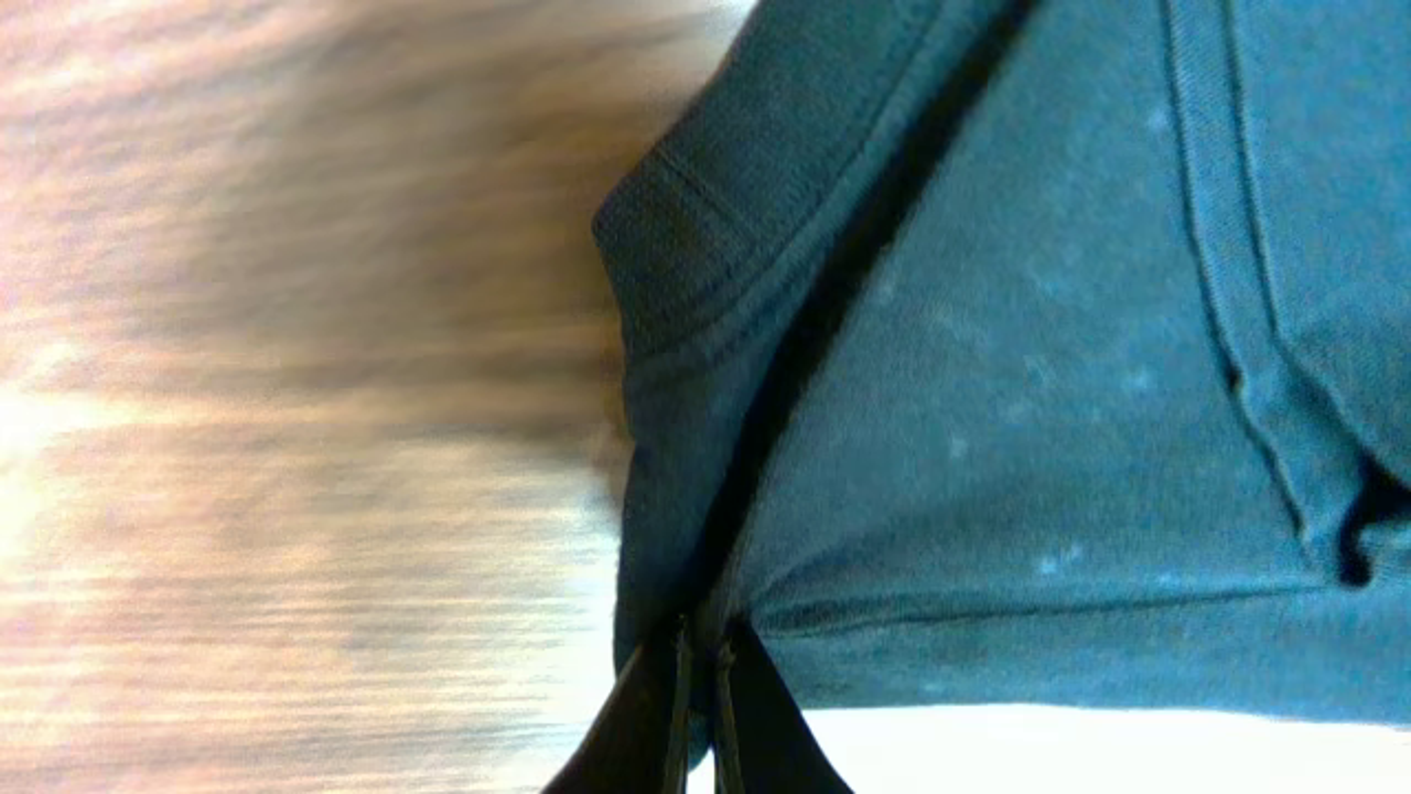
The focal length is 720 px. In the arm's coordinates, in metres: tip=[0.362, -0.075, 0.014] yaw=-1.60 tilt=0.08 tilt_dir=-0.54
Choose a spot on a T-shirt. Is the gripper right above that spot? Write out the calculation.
T-shirt: pixel (1006, 230)
Spot straight below the gripper: (697, 576)
Offset right in the picture ≈ 0.044 m
Offset up in the picture ≈ 0.051 m
Picture right, in the arm's axes = (cos(yaw), sin(yaw)) = (cos(-1.60), sin(-1.60)) = (-0.029, -1.000)
Picture up, in the arm's axes = (-sin(yaw), cos(yaw)) = (1.000, -0.029)
Move = offset right · picture right + offset up · picture up = 0.044 · (-0.029, -1.000) + 0.051 · (1.000, -0.029) = (0.050, -0.045) m
Target = tip + move = (0.362, -0.075) + (0.050, -0.045) = (0.412, -0.120) m
Length of the move = √(0.050² + (-0.045)²) = 0.067 m
Lined up (within 0.02 m)? 0.067 ≥ 0.02, so no
